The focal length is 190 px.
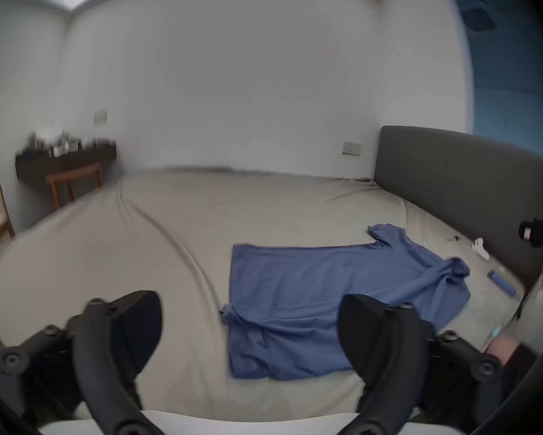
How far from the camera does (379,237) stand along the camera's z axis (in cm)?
61.2

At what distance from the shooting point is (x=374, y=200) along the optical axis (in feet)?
3.457

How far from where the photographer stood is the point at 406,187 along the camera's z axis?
112.0cm

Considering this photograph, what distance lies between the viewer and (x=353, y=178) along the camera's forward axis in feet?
5.100

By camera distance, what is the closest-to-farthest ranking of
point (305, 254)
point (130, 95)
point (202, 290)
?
point (202, 290) → point (305, 254) → point (130, 95)

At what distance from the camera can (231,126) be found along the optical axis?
50.16 inches

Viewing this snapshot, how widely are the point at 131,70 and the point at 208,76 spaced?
0.694 m

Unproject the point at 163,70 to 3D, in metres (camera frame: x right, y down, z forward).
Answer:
(-0.793, -1.110, 0.997)

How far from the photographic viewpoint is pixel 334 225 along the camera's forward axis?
0.700m

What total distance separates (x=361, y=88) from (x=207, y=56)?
4.084 ft

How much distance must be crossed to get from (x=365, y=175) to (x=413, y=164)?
0.538 metres

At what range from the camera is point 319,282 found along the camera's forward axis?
1.357 ft

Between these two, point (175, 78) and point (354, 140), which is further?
point (354, 140)

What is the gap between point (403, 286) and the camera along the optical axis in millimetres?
396

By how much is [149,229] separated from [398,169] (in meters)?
1.532

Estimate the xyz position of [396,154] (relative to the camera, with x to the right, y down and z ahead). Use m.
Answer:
(0.945, -0.445, 1.192)

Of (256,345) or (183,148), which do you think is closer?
(256,345)

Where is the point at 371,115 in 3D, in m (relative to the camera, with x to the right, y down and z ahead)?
(0.870, -0.832, 1.329)

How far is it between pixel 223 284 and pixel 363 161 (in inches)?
61.35

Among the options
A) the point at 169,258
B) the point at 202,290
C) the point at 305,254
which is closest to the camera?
the point at 202,290

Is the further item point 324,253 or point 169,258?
point 324,253

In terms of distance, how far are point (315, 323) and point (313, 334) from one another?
0.083ft

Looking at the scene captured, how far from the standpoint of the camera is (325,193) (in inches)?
42.36
